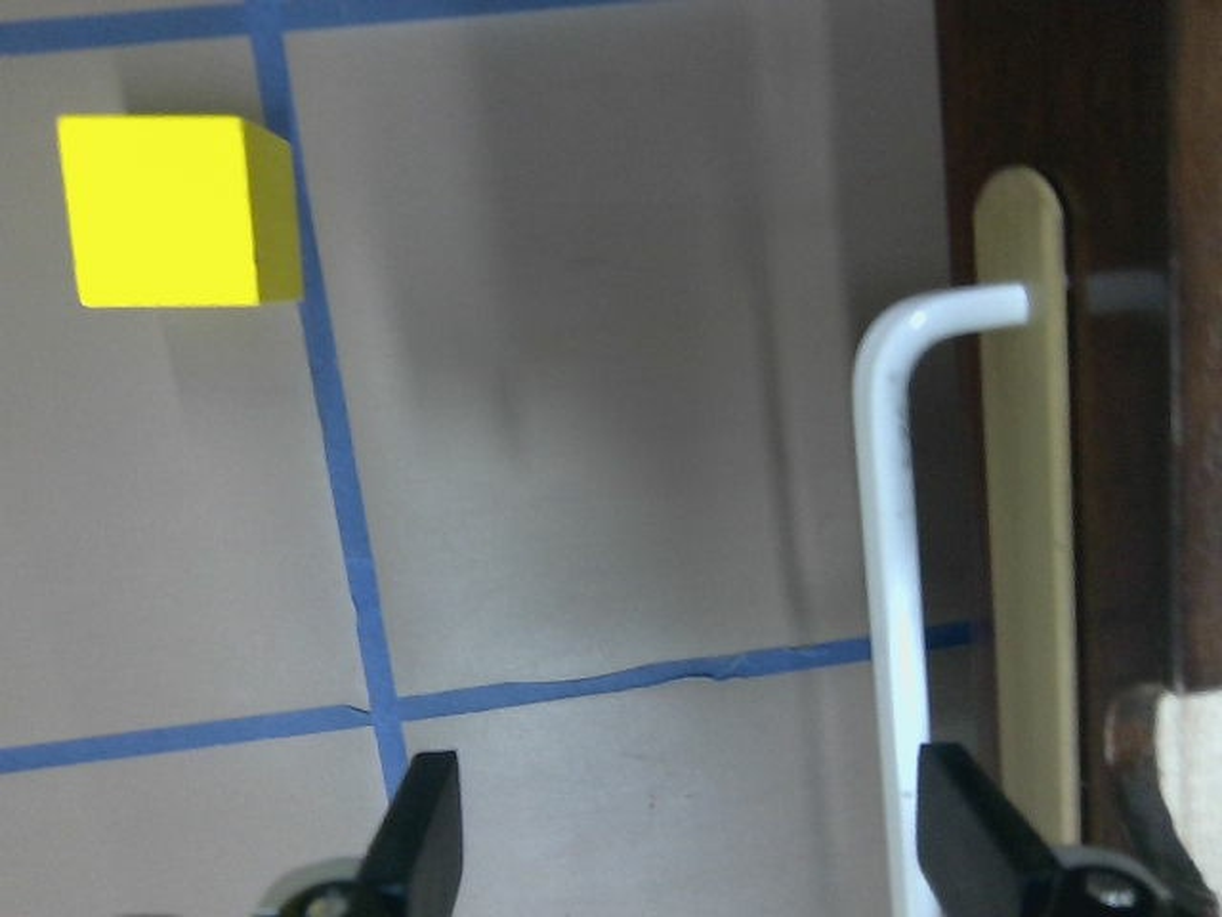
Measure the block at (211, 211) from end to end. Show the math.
True size ~ 6.4 cm
Endpoints: (67, 211), (294, 211)
Size in the image = 294 - 67 = 227 px
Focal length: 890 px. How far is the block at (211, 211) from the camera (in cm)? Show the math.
Depth = focal length * true size / size in the image = 890 * 6.4 / 227 = 25.1 cm
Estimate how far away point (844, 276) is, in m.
0.32
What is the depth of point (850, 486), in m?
0.33
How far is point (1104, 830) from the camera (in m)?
0.17
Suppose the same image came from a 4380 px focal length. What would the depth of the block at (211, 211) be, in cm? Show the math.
Depth = focal length * true size / size in the image = 4380 * 6.4 / 227 = 123.5 cm
